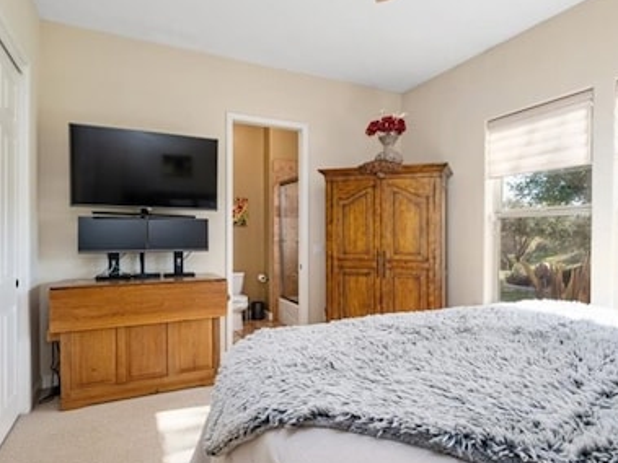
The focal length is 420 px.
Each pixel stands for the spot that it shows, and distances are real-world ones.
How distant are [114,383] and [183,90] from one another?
7.59 ft

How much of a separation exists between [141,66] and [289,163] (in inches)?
92.3

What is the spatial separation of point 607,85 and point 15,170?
366 centimetres

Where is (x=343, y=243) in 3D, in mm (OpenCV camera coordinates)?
(338, 113, 3849)

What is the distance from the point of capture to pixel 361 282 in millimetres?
3761

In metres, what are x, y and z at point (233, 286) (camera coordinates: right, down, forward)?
(-0.87, 0.66, 5.24)

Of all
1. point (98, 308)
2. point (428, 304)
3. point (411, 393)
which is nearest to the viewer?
point (411, 393)

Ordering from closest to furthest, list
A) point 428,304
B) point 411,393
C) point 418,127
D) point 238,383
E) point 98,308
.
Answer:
point 411,393 → point 238,383 → point 98,308 → point 428,304 → point 418,127

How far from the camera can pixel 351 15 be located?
9.82 ft

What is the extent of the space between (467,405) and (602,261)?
7.29ft

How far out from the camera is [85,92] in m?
3.39

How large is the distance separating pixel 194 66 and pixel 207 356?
7.80 feet

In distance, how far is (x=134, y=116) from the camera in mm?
3516

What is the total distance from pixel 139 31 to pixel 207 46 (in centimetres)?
50

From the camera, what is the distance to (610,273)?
2.43m

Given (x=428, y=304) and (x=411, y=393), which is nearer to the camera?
(x=411, y=393)

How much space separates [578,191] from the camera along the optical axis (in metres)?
2.74

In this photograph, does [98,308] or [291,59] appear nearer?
[98,308]

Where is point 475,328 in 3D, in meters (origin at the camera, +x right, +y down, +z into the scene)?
(0.64, 0.37, 1.56)

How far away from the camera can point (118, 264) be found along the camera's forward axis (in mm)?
3320

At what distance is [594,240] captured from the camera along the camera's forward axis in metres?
2.53

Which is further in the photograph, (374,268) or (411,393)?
(374,268)

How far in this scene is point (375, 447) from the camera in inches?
30.9
